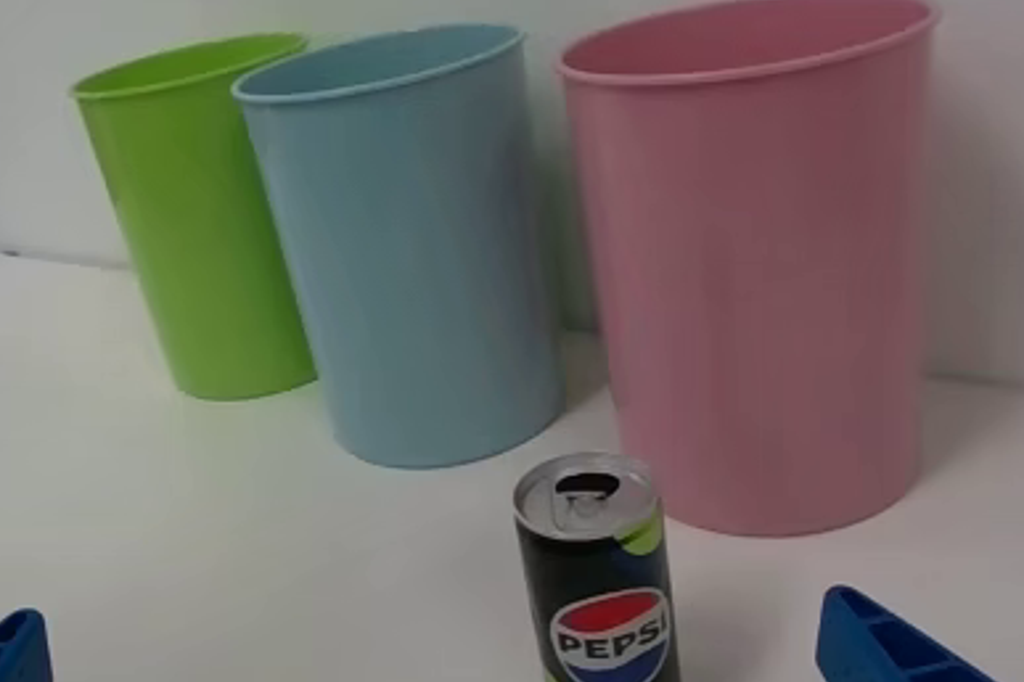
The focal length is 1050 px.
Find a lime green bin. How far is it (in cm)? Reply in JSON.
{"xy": [207, 210], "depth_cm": 66.3}
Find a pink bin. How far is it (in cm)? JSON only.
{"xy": [760, 255], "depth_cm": 42.6}
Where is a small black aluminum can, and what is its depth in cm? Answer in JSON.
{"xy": [596, 604], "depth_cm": 35.7}
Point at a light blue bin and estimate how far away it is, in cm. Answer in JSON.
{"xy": [406, 239], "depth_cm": 54.0}
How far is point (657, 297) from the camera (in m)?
0.46
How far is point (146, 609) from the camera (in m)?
0.52
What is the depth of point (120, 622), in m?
0.52
